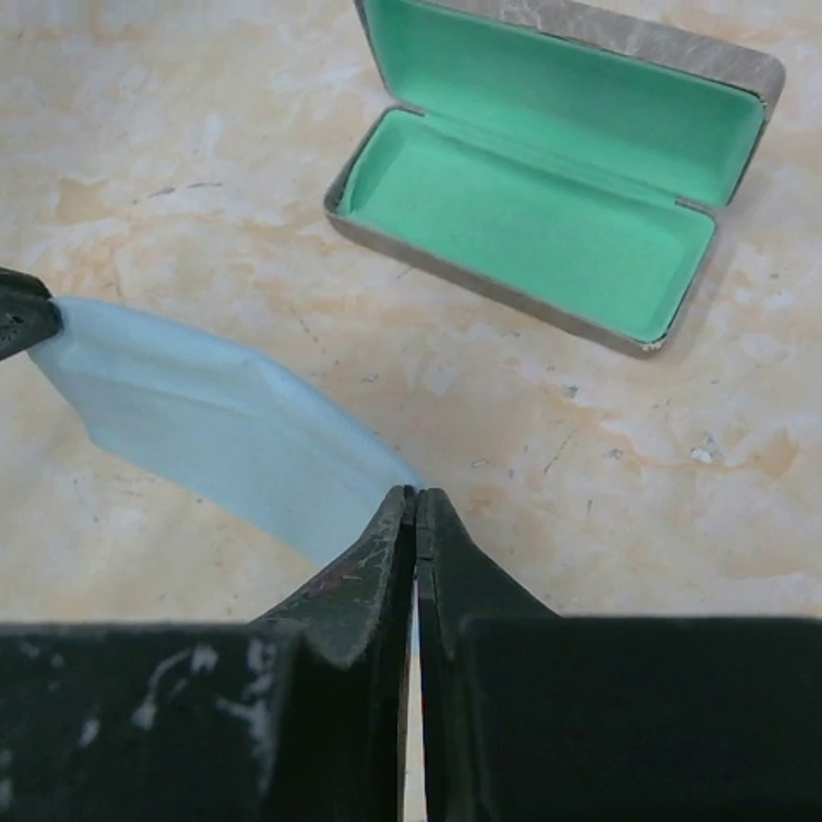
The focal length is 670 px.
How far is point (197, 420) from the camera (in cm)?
18.3
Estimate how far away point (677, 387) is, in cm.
26.7
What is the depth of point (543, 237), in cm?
29.3
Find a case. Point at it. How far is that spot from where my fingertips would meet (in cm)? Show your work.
Where the fingertips would meet: pixel (418, 507), depth ≈ 14.9 cm
Case: pixel (562, 146), depth ≈ 28.1 cm
Forward = object depth - fingertip depth = 28.1 - 14.9 = 13.2 cm
Right of the fingertips ≈ 5.7 cm
Down from the fingertips ≈ -13.4 cm
Straight-line distance = √(forward² + right² + down²) = √(13.2² + 5.7² + (-13.4)²) = 19.7 cm
